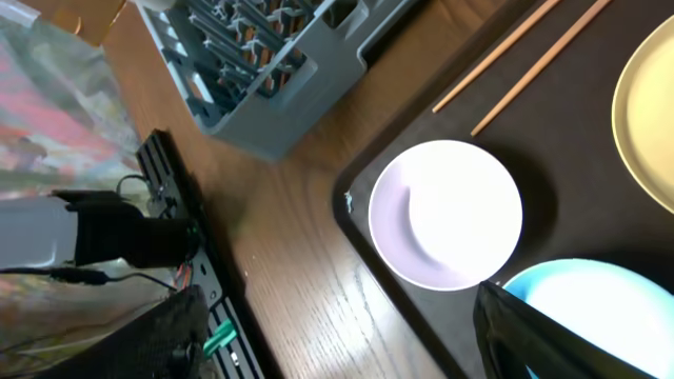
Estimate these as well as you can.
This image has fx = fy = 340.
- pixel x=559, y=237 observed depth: 10.5 in
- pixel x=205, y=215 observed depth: 18.8 in
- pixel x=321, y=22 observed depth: 12.0 in
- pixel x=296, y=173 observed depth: 16.2 in
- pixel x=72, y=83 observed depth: 30.2 in
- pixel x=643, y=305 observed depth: 8.5 in
